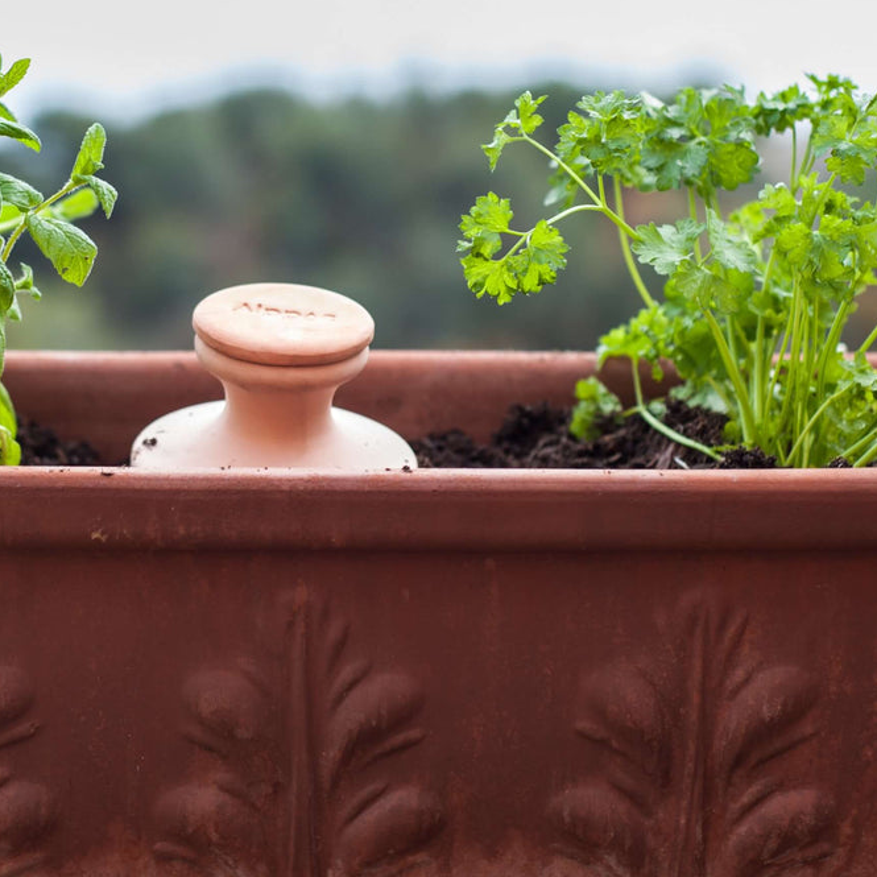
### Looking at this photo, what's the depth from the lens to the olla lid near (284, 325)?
58.3cm

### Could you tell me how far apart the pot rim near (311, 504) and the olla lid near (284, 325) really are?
8.2cm

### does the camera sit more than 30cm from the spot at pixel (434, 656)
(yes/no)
Yes

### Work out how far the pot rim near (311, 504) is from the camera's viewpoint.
51.5cm

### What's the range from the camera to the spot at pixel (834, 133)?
57.9cm

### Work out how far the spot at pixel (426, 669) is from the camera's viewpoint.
53.1cm

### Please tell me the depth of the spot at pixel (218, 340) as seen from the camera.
57.1cm

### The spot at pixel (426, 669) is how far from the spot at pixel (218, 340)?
11.4cm

